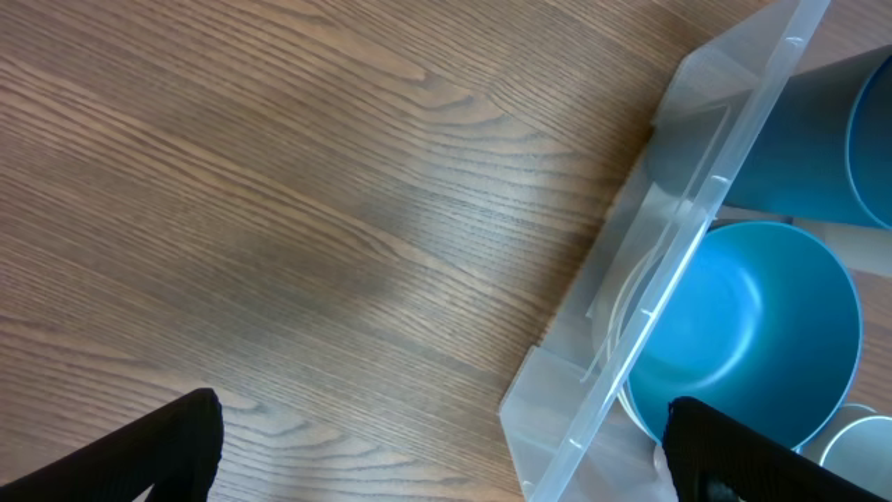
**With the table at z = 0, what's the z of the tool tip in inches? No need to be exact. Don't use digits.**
Ten inches

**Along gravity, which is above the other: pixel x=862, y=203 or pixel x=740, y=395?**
Pixel x=862, y=203

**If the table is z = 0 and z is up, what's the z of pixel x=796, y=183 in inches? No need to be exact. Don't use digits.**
Six inches

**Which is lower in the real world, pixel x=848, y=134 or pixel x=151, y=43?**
Pixel x=151, y=43

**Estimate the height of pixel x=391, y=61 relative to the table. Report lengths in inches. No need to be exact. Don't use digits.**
Zero inches

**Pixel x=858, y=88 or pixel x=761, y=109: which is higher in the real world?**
Pixel x=858, y=88

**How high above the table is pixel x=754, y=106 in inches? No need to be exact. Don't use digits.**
Five inches

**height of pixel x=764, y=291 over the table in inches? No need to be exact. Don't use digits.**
Two inches

